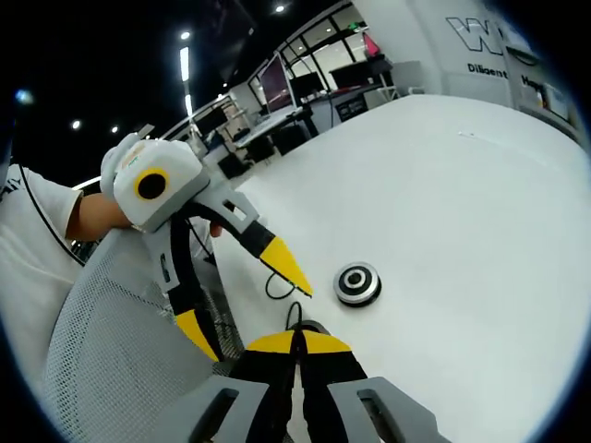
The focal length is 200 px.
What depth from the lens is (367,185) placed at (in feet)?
0.959

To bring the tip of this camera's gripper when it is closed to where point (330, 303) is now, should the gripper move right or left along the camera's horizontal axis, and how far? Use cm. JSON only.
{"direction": "right", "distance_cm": 2.8}

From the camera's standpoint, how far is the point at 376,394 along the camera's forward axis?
0.044 meters

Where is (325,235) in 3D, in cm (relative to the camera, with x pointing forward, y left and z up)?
(25.3, -3.6, -0.1)

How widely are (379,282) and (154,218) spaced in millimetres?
205

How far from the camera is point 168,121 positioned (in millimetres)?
3690

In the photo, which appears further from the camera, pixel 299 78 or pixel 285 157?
pixel 299 78

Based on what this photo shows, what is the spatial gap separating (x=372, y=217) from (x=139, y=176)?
9.82 inches

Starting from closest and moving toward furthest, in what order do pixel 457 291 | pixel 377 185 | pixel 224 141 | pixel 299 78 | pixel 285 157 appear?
pixel 457 291 → pixel 377 185 → pixel 285 157 → pixel 299 78 → pixel 224 141

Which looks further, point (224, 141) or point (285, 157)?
point (224, 141)

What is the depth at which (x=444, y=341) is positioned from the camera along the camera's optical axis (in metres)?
0.105

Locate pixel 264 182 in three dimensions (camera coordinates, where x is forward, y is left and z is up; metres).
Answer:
(0.498, 0.088, 0.140)

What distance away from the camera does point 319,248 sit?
0.793ft

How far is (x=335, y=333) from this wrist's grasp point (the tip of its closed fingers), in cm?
5.0

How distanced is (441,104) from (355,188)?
0.653 meters

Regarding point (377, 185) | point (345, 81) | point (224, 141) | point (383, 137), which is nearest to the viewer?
point (377, 185)

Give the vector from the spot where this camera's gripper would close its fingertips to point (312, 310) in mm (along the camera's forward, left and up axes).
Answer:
(59, -11, -13)

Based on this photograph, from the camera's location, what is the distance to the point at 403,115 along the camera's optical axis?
488mm

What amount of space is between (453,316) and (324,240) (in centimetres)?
17.5

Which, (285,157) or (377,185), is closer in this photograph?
(377,185)

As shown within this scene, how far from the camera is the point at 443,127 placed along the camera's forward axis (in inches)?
13.21

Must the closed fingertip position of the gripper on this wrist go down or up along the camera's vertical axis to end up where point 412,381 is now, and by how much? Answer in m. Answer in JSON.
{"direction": "down", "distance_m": 0.048}

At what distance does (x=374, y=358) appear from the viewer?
0.126 meters

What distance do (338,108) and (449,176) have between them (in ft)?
6.619

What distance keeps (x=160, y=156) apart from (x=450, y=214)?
0.950 ft

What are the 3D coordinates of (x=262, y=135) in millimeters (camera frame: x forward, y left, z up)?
(610, 122, 349)

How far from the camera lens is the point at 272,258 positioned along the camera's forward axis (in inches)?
5.39
